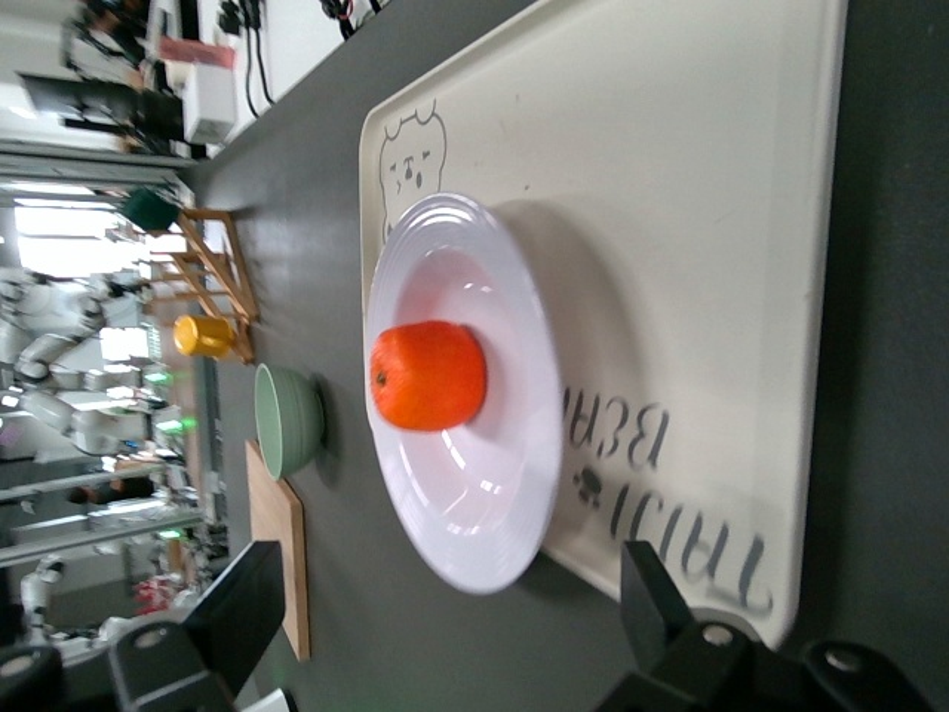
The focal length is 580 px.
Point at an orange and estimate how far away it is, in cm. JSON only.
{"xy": [426, 364], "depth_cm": 31.9}
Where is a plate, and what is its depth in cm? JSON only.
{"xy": [472, 485], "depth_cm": 35.3}
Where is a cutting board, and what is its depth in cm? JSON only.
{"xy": [275, 505], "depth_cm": 85.6}
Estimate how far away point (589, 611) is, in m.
0.283
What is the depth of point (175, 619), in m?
0.119
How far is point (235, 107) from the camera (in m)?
1.025
